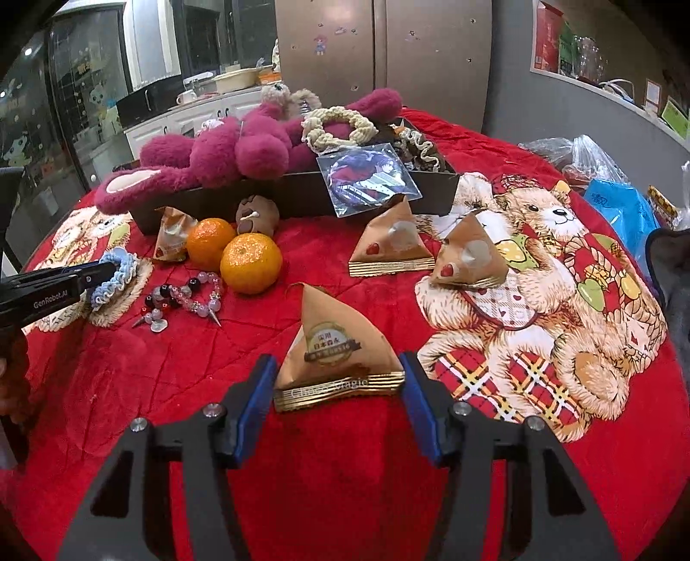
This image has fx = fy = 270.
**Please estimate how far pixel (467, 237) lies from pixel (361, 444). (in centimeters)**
12.7 centimeters

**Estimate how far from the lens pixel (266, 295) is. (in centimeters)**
16.2 centimeters

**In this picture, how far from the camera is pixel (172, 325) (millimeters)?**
149 millimeters

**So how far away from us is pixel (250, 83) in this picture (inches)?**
49.8 inches

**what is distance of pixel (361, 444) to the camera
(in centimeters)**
10.3 centimeters

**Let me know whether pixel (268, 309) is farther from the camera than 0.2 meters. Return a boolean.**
False

